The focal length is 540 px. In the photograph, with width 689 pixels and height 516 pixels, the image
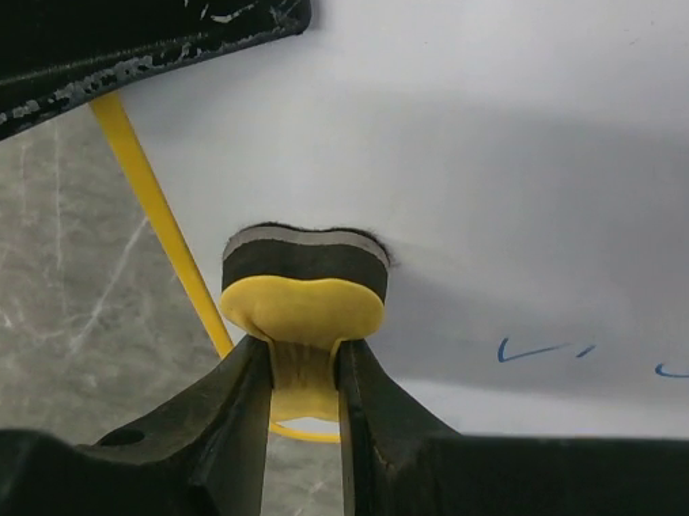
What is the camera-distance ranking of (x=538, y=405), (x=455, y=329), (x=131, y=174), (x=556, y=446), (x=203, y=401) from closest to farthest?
(x=556, y=446), (x=203, y=401), (x=131, y=174), (x=455, y=329), (x=538, y=405)

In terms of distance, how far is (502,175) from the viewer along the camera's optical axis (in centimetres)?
10.7

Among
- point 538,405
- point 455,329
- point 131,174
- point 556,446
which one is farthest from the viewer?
point 538,405

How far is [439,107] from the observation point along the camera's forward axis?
3.81 inches

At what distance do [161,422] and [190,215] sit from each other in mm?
59

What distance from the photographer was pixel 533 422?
0.648 feet

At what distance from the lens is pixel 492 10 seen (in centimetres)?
8.3

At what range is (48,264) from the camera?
11.82 inches

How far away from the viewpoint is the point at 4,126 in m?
0.075

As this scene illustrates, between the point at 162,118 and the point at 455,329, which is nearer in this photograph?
the point at 162,118

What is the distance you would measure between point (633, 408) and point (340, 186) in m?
0.136

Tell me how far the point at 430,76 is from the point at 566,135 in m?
0.027

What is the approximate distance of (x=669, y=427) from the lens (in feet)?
0.618

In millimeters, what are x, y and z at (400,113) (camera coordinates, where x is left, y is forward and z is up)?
(-10, 99, 26)

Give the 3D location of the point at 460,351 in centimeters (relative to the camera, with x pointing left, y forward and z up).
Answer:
(-3.5, 16.3, -2.8)

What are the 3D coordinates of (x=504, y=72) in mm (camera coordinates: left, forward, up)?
(-26, 90, 31)

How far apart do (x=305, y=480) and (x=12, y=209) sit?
0.227m

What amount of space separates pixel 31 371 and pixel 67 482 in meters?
0.340

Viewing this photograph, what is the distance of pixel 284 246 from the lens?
0.121 meters

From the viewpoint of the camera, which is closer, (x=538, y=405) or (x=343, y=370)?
(x=343, y=370)

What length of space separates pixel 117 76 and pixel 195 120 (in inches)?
1.08

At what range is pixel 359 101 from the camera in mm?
97

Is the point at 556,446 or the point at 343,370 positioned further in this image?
the point at 343,370
